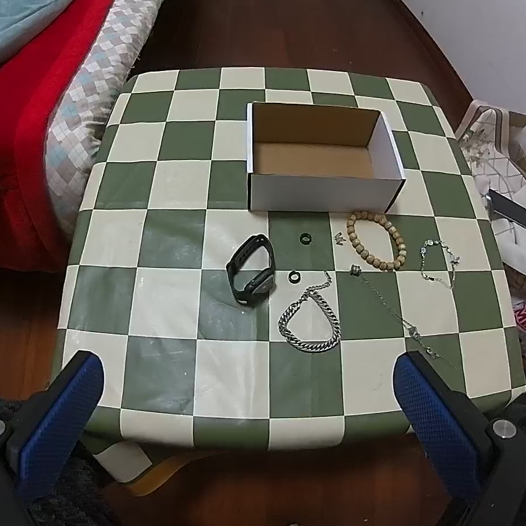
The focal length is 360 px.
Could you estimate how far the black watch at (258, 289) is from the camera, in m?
0.377 meters
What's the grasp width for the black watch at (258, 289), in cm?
5.2 centimeters
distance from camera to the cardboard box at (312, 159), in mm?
465 millimeters
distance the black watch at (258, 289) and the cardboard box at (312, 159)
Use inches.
8.0 inches
